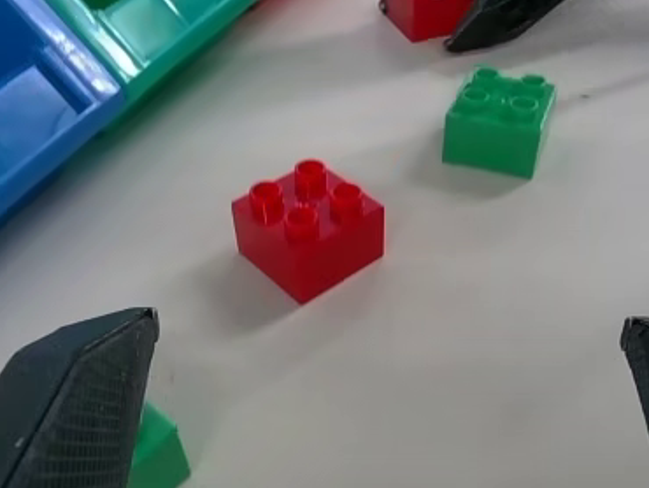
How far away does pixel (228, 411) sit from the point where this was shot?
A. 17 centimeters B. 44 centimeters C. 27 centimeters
A.
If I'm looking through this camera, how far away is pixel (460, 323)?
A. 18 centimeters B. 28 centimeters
A.
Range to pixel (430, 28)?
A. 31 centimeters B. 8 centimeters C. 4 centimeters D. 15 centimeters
A.
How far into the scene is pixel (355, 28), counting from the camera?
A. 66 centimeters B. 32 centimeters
B.
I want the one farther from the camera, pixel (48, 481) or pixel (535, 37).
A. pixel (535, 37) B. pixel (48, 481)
A.
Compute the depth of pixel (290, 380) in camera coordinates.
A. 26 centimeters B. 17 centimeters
B.
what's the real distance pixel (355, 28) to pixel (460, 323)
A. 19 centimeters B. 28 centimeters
A.
